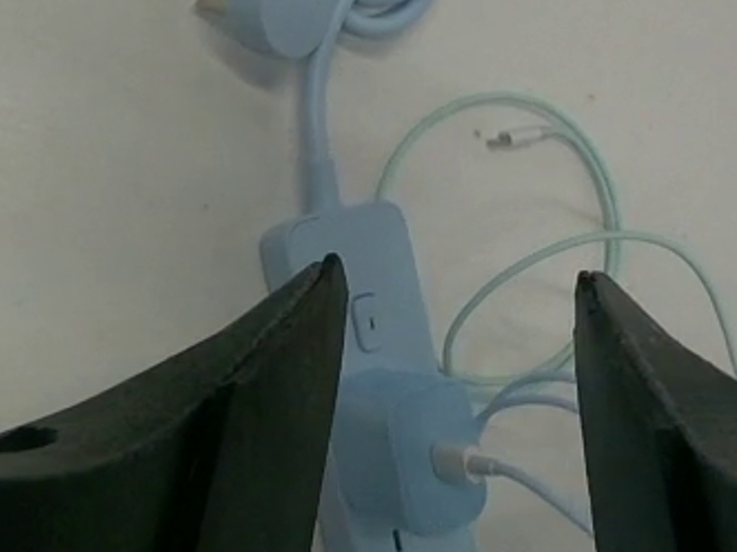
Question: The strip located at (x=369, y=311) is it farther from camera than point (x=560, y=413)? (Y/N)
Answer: N

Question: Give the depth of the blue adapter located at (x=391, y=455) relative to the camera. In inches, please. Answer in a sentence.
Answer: The camera depth at the blue adapter located at (x=391, y=455) is 9.8 inches.

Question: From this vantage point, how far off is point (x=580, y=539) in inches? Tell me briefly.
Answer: Measured from the camera, point (x=580, y=539) is 14.3 inches away.

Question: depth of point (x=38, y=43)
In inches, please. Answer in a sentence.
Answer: From where the picture was taken, point (x=38, y=43) is about 10.7 inches away.

